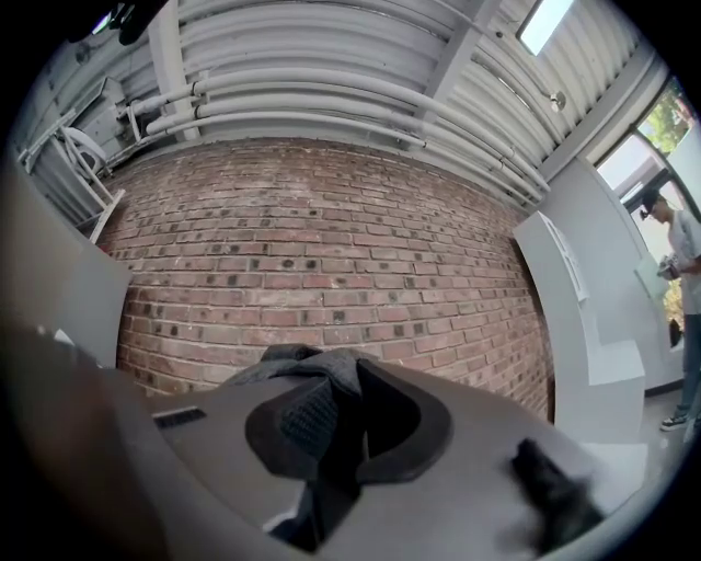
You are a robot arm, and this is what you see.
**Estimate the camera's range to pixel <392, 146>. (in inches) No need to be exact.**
43 inches.

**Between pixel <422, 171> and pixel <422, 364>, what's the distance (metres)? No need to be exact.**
1.23 metres.

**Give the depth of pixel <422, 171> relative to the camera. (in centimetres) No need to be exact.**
102 centimetres.

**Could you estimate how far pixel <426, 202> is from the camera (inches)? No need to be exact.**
34 inches.

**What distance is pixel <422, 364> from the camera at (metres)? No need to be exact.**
0.50 metres.

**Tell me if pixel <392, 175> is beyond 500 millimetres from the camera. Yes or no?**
Yes.

